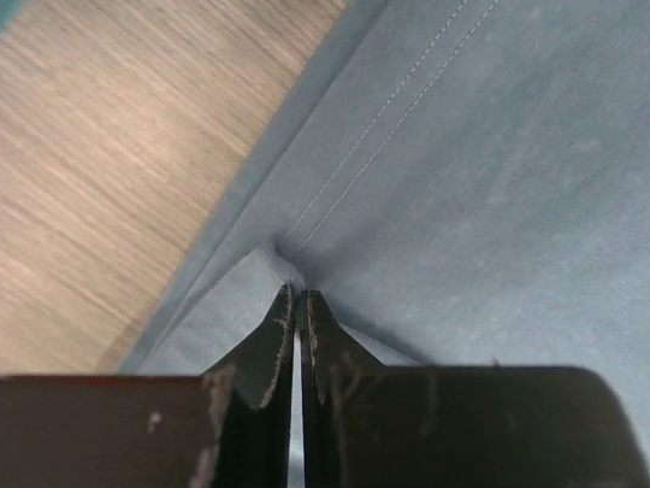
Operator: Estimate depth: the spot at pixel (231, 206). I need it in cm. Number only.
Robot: 15.2
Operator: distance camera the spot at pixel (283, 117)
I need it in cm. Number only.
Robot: 13.8
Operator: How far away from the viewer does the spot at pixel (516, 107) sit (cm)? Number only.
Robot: 13.0
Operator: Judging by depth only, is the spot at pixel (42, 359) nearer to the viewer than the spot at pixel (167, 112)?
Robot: nope
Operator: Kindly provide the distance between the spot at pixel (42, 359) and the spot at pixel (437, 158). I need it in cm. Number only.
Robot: 17.5
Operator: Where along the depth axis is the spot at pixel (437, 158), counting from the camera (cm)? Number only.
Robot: 13.8
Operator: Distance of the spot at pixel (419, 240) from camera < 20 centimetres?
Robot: yep
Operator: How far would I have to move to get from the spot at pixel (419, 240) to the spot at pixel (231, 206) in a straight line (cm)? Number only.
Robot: 6.1
